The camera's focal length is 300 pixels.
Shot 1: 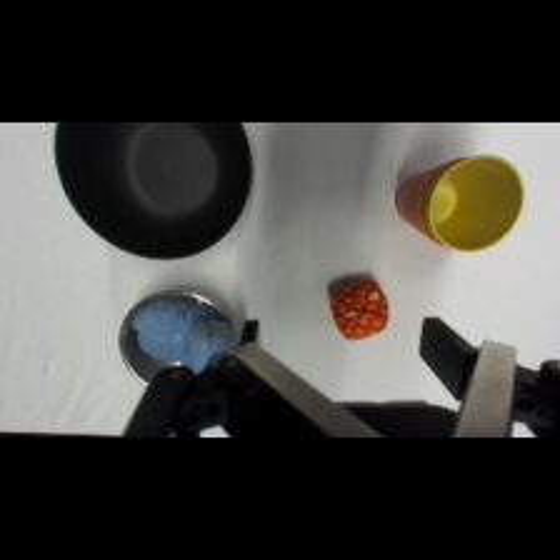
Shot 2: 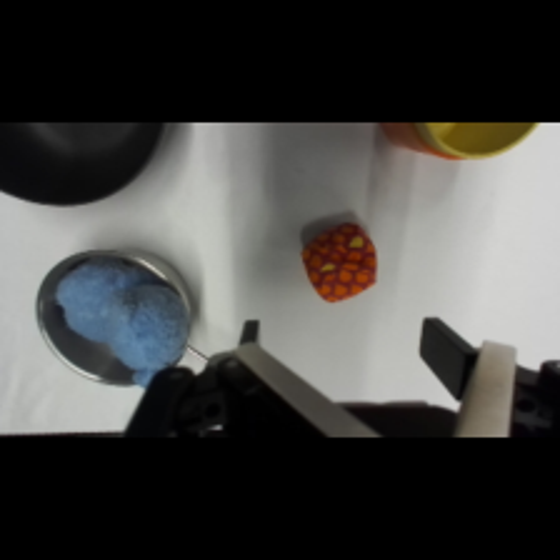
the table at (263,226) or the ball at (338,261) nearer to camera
Closer: the ball
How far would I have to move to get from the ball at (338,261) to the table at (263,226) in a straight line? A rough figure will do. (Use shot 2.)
Roughly 85 mm in a straight line.
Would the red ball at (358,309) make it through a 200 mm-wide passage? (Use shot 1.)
yes
